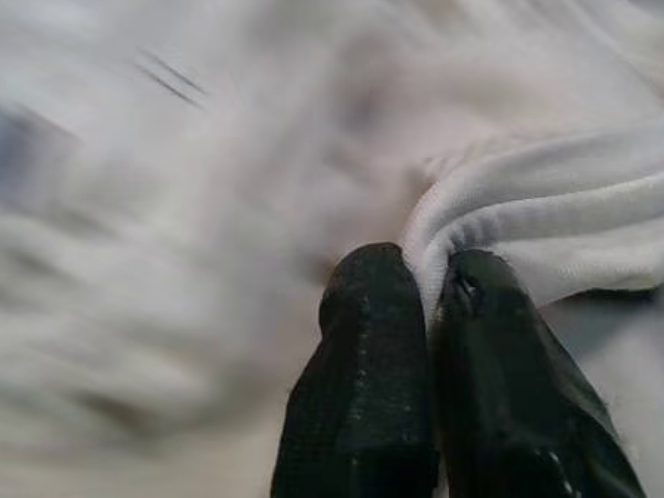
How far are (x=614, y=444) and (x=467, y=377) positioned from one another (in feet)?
0.055

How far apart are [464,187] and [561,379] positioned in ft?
0.130

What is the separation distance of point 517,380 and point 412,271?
0.086 ft

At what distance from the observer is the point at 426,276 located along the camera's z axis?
0.086m

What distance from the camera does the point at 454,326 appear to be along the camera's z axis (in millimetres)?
75

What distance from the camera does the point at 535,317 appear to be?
75mm

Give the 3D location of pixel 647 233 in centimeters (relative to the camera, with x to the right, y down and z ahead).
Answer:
(5.8, -0.3, 10.6)

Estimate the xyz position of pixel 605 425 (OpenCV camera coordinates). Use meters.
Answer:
(0.029, 0.019, 0.063)

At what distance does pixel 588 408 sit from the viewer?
6.2 centimetres

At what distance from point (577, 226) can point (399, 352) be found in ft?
0.174

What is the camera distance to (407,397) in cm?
6.2

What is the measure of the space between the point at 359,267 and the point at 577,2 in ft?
0.318

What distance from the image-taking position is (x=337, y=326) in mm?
72

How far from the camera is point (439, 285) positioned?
86mm

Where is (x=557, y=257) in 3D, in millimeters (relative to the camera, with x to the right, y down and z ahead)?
(39, 1, 101)

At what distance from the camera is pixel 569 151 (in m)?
0.103

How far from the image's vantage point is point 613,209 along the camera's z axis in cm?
10.4
